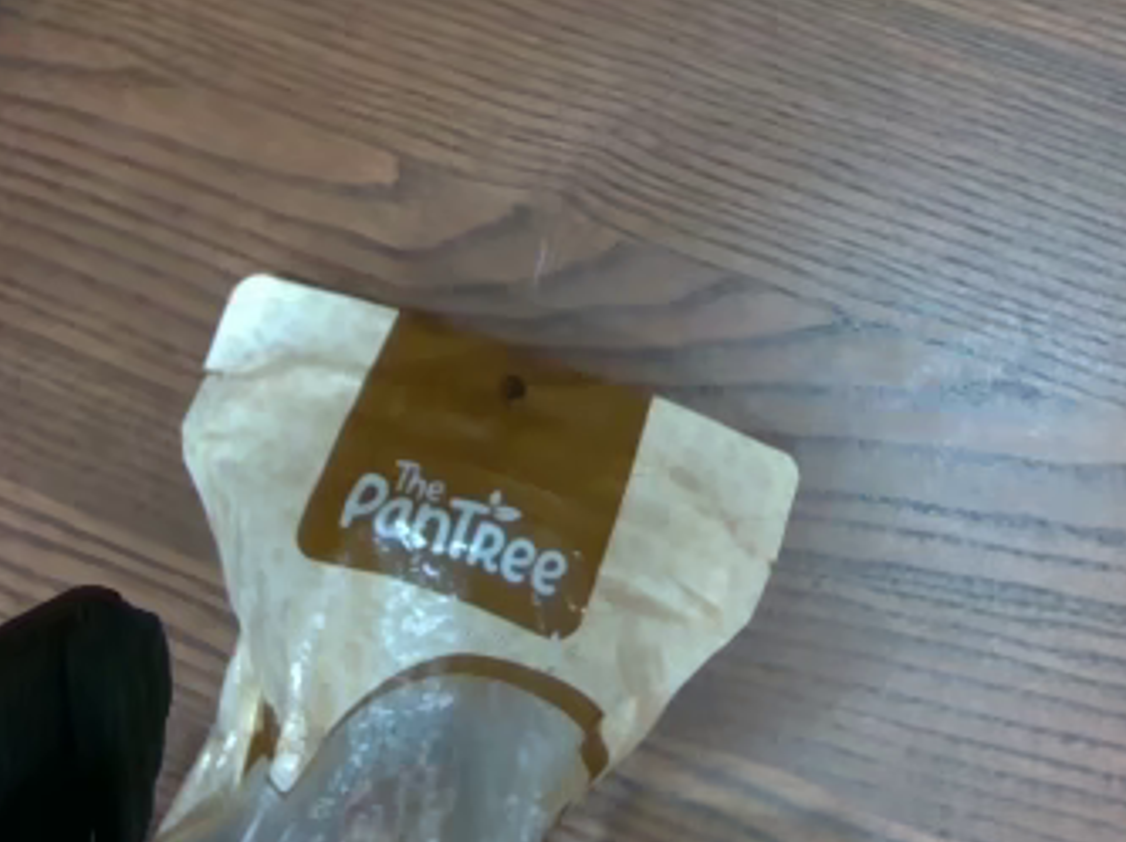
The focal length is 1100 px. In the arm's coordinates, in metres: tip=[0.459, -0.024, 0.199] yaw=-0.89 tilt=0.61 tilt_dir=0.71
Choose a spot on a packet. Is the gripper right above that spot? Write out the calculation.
Packet: at (502, 529)
Going straight down, the gripper lands at: (683, 510)
Gap right in the image ≈ -0.041 m
Gap up in the image ≈ -0.004 m
Image right, in the arm's axes = (cos(yaw), sin(yaw)) = (cos(-0.89), sin(-0.89)) = (0.629, -0.777)
Image up, in the arm's axes = (-sin(yaw), cos(yaw)) = (0.777, 0.629)
Move = gap right × image right + gap up × image up = -0.041 × (0.629, -0.777) + (-0.004) × (0.777, 0.629) = (-0.029, 0.029) m
Goal = tip + move = (0.459, -0.024) + (-0.029, 0.029) = (0.430, 0.005) m
Distance to move = √((-0.029)² + 0.029²) = 0.041 m
Lined up (within 0.02 m)? 0.041 ≥ 0.02, so no
